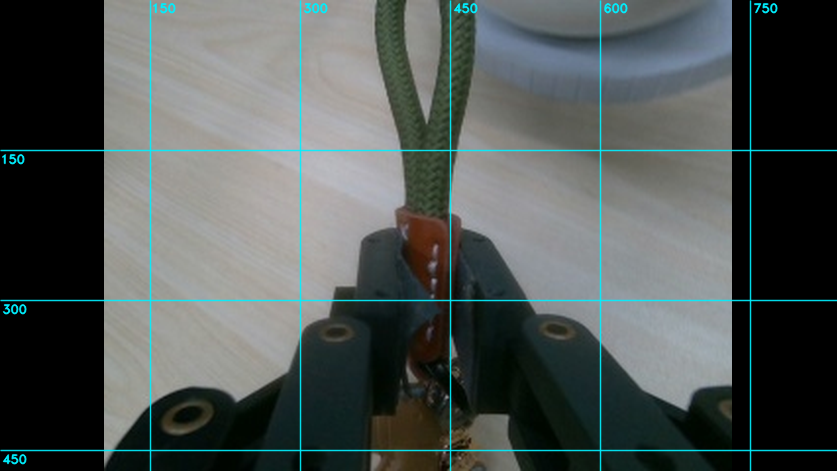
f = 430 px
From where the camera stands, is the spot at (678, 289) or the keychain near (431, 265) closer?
It looks like the keychain near (431, 265) is nearer.
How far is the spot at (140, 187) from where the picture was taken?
Estimated at 22.5 centimeters.
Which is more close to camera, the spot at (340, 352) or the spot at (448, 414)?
That would be the spot at (340, 352).
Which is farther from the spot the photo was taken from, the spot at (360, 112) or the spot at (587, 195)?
The spot at (360, 112) is farther.
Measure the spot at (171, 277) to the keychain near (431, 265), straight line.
They're about 16.8 centimeters apart.
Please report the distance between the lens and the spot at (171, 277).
About 20.1 centimeters.
